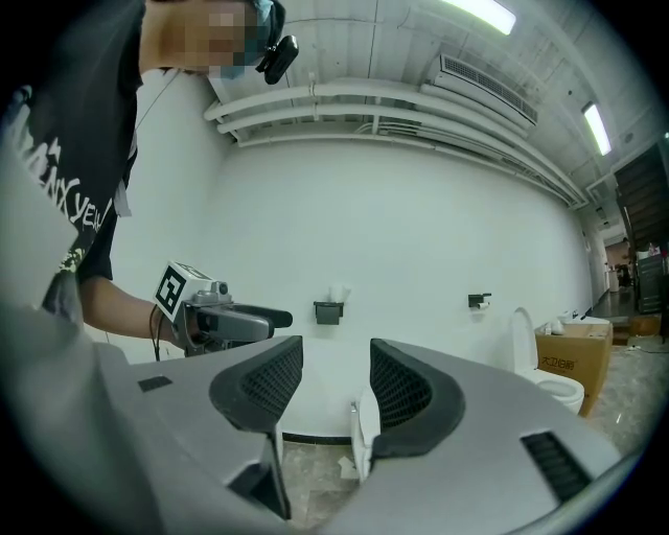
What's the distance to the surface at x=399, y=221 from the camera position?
roughly 113.9 centimetres
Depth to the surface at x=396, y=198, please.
roughly 118.6 centimetres
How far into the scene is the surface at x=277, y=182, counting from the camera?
roughly 124.0 centimetres
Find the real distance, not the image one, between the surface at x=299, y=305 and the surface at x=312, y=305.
roughly 8.4 centimetres
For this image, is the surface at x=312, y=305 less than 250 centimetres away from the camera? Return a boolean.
true
